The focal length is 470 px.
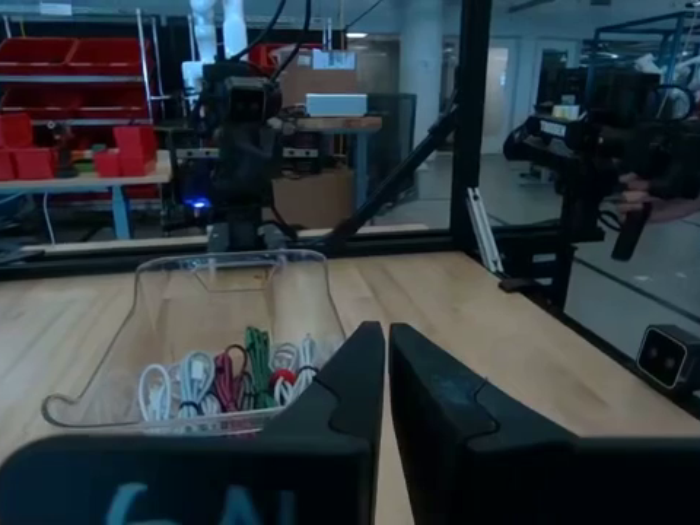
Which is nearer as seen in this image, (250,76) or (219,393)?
(219,393)

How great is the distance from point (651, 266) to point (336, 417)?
385.7cm

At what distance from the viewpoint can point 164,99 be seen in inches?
163.48

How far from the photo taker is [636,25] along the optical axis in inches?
162.37

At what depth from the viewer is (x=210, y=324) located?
555 mm

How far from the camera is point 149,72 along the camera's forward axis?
4.195m

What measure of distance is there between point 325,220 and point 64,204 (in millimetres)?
2278

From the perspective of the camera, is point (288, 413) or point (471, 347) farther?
point (471, 347)

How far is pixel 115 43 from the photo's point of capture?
4.117 m

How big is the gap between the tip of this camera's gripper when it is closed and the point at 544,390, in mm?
373

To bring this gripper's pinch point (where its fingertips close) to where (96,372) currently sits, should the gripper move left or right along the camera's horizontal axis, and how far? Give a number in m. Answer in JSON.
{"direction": "left", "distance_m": 0.258}

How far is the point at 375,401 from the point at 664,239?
15.199ft

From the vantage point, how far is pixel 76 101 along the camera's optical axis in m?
4.158

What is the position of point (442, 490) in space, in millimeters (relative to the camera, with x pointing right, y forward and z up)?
(14, 69, -34)

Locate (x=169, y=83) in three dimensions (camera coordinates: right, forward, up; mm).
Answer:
(-1622, 4241, 1607)

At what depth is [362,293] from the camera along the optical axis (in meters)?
0.645

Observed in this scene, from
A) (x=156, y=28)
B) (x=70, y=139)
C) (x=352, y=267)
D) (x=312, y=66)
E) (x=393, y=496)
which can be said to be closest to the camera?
(x=393, y=496)

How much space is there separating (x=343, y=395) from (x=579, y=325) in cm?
55.3

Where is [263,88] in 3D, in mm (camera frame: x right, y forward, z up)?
(-103, 561, 207)

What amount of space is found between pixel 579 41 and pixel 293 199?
3347 millimetres

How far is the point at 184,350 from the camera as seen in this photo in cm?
49.5

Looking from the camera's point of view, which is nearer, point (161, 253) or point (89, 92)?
point (161, 253)

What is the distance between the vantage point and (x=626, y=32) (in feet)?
13.661

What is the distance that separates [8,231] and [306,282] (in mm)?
3994

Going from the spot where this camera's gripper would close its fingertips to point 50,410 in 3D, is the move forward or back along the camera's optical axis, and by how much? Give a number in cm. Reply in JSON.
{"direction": "forward", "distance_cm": 28.9}

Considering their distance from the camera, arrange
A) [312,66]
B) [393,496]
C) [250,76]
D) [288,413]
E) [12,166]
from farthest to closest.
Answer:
[312,66] → [12,166] → [250,76] → [393,496] → [288,413]

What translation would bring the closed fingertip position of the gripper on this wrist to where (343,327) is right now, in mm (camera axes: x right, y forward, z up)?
(-18, 439, -55)
